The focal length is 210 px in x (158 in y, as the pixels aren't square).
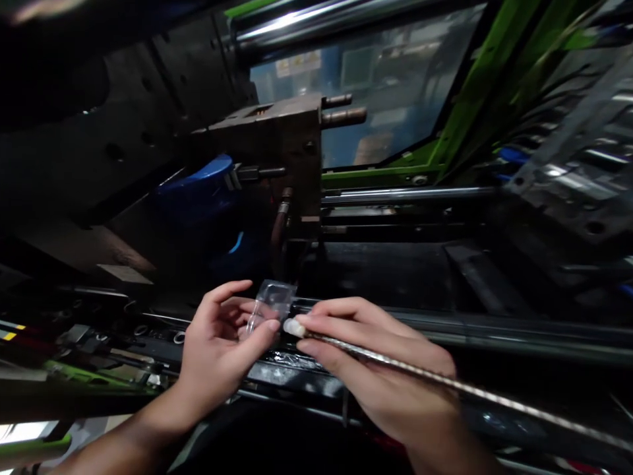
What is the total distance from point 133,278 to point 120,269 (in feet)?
0.097

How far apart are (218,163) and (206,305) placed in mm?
253

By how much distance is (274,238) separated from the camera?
1.051ft

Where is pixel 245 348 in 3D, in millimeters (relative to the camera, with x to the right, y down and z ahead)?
(-63, 134, 179)

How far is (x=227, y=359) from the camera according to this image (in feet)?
0.563

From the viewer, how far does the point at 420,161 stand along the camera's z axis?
1.104 m

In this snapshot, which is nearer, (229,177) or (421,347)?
(421,347)

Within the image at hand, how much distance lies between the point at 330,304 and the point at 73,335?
0.757 meters

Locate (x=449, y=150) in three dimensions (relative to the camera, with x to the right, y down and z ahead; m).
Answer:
(0.511, -0.473, 1.061)

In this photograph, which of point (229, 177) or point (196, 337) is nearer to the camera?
point (196, 337)

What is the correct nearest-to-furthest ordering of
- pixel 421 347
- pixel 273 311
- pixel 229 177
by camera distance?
pixel 421 347 → pixel 273 311 → pixel 229 177

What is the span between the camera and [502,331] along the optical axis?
0.501 metres

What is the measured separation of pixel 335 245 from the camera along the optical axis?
1.122m

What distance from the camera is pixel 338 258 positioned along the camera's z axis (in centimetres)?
109.8

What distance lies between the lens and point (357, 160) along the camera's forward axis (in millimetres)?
2816

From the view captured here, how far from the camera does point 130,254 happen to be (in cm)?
19.2

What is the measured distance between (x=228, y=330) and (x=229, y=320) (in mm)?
13

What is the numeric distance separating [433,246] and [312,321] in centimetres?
108.4

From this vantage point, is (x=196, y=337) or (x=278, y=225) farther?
(x=278, y=225)

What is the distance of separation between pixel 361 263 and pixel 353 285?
0.442ft

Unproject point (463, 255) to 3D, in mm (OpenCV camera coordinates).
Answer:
(543, 92, 1049)

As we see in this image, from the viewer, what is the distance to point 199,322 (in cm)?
17.3

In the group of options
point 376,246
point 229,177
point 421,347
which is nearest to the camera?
point 421,347
